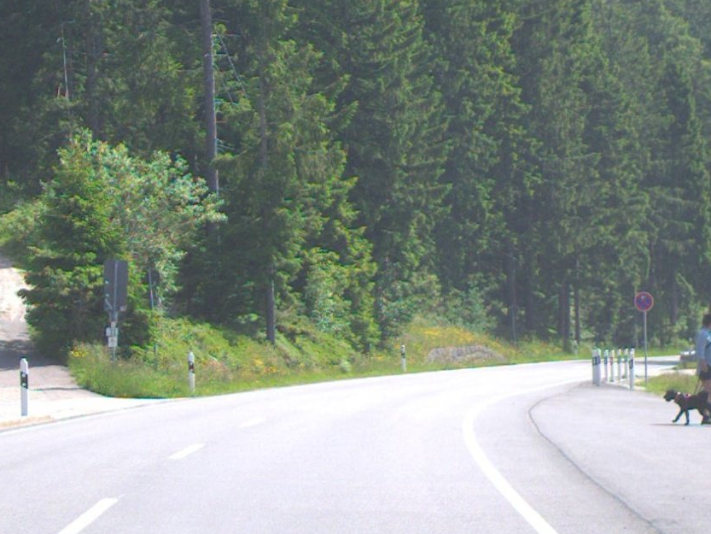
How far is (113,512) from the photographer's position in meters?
22.4

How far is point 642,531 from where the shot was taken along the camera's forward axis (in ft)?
68.8

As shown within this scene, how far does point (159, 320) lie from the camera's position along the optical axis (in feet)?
255

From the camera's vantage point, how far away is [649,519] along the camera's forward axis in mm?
21973

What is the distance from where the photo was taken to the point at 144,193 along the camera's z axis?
79174mm
